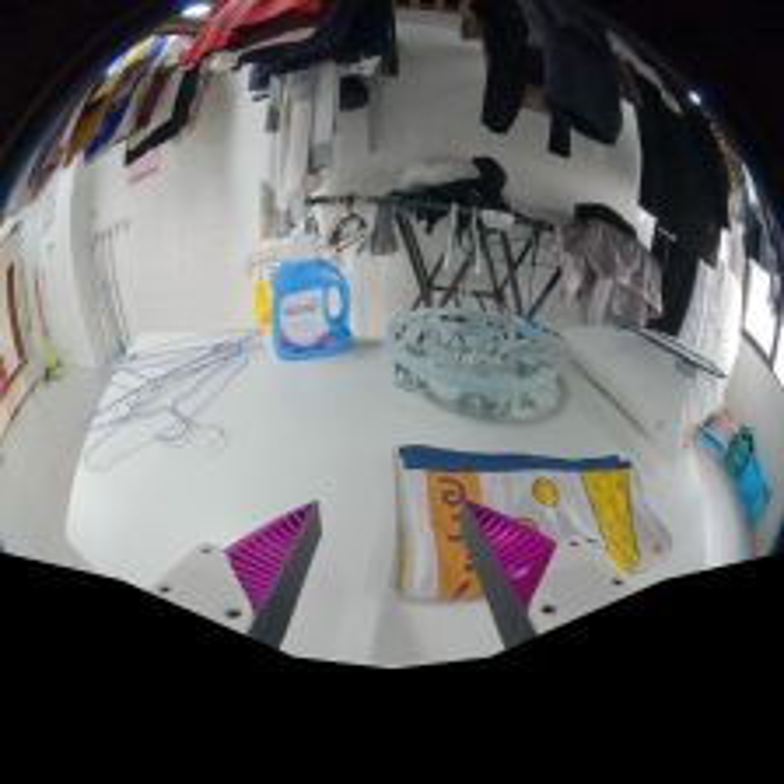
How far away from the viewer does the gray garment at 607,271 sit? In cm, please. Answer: 86.0
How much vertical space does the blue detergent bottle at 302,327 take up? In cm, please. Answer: 20.5
